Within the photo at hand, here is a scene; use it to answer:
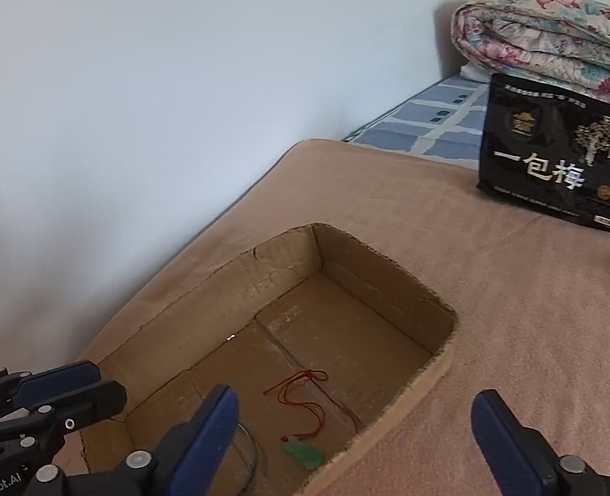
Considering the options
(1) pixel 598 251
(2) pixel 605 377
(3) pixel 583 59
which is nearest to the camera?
(2) pixel 605 377

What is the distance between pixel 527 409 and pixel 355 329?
0.15 m

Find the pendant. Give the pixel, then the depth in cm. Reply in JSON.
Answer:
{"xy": [301, 454], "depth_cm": 21.1}

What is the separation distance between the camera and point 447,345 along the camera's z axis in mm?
189

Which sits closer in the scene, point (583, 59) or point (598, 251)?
point (598, 251)

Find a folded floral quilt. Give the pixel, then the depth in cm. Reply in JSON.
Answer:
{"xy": [572, 47], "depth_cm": 61.9}

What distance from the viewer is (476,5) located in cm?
69.7

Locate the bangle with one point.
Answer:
(243,460)

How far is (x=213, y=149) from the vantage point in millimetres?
456

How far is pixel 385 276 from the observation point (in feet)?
0.86

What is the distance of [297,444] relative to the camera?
0.22 metres

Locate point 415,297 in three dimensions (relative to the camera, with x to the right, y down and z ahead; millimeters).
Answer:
(78, 34, 239)

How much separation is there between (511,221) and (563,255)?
7.5cm

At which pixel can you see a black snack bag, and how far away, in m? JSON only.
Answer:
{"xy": [575, 170], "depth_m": 0.306}

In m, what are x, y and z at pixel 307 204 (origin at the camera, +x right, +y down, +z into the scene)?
(0.002, -0.056, 0.454)

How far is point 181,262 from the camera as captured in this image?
1.368ft

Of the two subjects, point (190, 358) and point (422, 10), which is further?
point (422, 10)

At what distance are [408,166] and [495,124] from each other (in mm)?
145

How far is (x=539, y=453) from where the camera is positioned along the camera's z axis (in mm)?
61

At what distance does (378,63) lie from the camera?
2.221 ft

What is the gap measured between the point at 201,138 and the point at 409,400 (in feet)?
1.29
